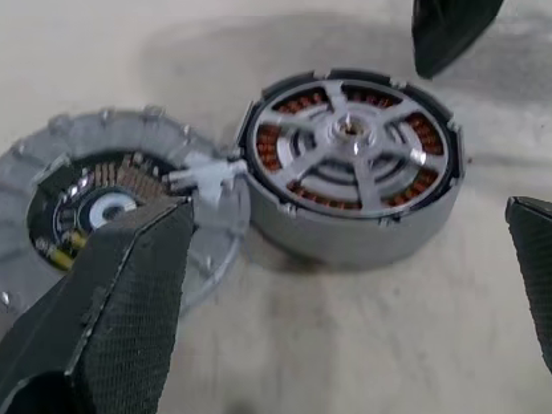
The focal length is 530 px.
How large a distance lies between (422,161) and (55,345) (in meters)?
0.153

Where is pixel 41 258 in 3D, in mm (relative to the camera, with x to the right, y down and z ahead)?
(-67, 14, 154)

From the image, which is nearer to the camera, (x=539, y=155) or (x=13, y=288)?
(x=13, y=288)

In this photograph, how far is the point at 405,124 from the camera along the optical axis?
20.3 cm

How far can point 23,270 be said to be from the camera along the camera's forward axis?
0.151m

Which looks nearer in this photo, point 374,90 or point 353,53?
point 374,90

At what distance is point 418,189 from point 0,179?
5.46 inches

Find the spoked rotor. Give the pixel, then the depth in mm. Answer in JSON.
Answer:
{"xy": [350, 151], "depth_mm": 193}

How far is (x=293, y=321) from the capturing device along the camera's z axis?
0.566 ft

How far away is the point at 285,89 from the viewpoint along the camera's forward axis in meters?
0.213

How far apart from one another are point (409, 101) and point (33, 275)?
0.485ft

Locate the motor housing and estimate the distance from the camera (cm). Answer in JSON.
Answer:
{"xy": [353, 230], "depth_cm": 17.7}

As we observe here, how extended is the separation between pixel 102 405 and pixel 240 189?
118 mm

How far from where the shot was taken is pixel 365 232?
0.584ft

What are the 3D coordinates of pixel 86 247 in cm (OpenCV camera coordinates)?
(-2.7, 0.6, 7.8)

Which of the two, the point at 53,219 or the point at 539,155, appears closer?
the point at 53,219

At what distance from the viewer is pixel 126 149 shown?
7.19 inches

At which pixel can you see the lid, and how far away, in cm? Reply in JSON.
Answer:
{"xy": [94, 210], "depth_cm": 16.7}

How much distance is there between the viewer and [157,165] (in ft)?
0.590

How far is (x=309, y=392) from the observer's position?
157 mm
